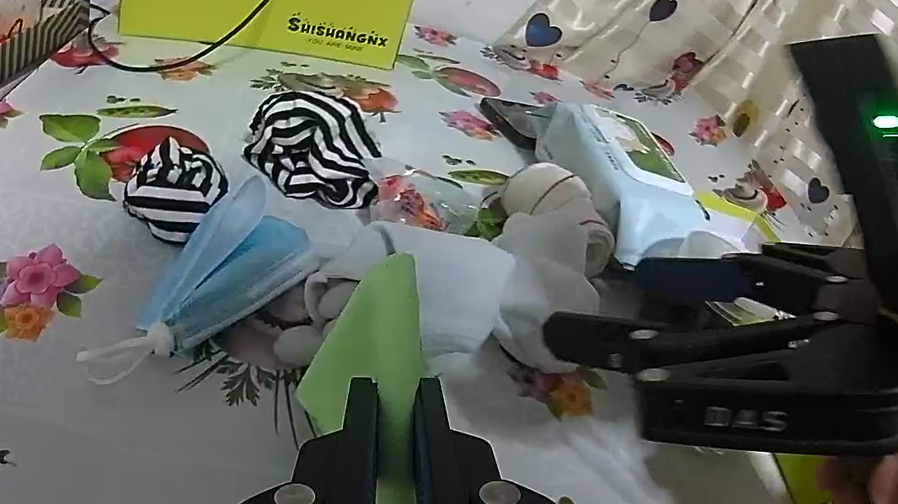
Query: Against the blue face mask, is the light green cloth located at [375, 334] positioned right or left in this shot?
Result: Right
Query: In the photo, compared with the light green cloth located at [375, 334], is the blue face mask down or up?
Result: Up
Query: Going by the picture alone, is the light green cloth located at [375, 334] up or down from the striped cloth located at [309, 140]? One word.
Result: Down
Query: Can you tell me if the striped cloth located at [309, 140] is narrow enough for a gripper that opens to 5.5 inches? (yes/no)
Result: Yes
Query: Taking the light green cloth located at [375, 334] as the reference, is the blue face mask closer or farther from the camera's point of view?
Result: Farther
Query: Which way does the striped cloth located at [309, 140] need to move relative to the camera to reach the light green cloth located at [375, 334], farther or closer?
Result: Closer
